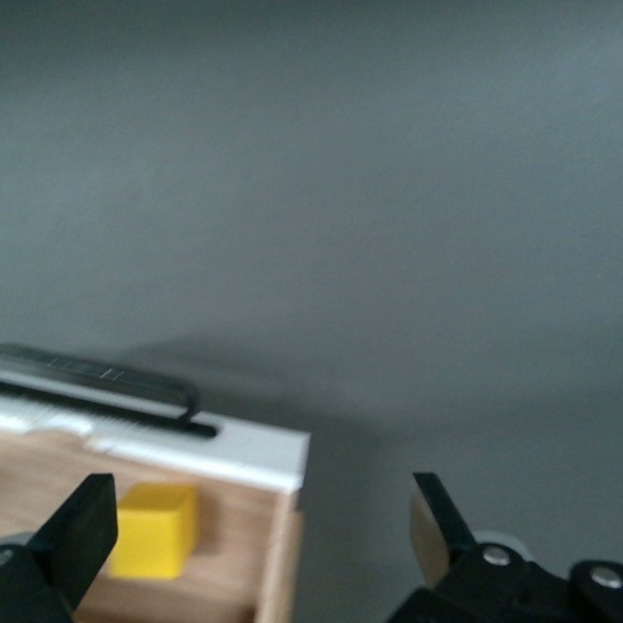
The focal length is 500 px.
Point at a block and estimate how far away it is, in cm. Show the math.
Pixel: (157, 530)
Edge pixels: (151, 579), (156, 483)
Span in pixels = √((156 - 151)² + (579 - 483)²) = 96 px
True span ≈ 6.7 cm
Distance from the camera = focal length × true span / span in pixels = 500 × 6.7 / 96 = 34.9 cm
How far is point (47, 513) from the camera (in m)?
0.405
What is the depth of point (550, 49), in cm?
43.7
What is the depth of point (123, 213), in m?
0.488
